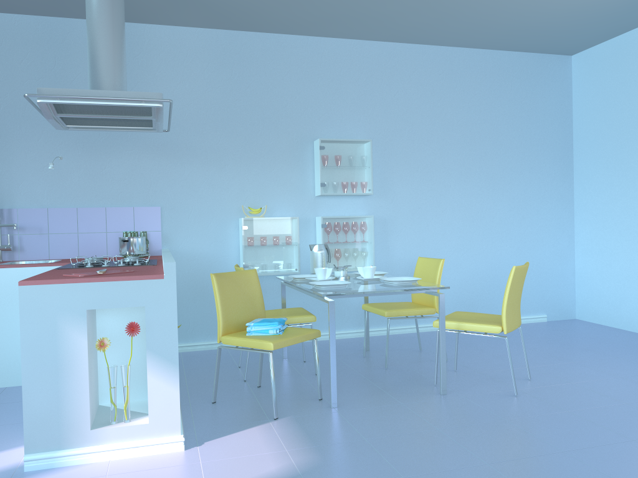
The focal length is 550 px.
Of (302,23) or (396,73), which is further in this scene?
(396,73)

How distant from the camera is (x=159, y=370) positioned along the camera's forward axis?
2.32 meters

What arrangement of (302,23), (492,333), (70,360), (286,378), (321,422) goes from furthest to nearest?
(492,333) > (302,23) > (286,378) > (321,422) > (70,360)

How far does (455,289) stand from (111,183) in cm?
300

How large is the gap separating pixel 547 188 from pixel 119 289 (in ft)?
13.8

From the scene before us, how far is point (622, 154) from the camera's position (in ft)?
15.3

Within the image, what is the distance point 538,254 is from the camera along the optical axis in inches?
203

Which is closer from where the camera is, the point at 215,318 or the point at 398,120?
the point at 215,318

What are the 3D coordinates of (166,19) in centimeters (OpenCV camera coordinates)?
(-113, -163, 409)

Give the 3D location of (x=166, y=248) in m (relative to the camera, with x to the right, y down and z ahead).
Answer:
(-1.16, 0.07, 4.22)

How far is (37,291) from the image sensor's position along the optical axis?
7.18 ft

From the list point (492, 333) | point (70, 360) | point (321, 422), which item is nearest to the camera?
point (70, 360)

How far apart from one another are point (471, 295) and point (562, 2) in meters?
2.45

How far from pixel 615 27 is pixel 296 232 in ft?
10.1

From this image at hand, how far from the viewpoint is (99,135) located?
4082mm

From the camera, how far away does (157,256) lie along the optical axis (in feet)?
13.1

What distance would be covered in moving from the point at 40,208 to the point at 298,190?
1920 millimetres

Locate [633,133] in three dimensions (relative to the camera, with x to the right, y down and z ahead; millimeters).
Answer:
(2580, -865, 4526)

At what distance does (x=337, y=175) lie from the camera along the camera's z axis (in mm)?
4426

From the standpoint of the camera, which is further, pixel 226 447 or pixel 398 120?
pixel 398 120

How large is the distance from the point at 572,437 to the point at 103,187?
3423 millimetres

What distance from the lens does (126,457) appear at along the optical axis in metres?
2.27

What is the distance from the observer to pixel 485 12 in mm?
4109
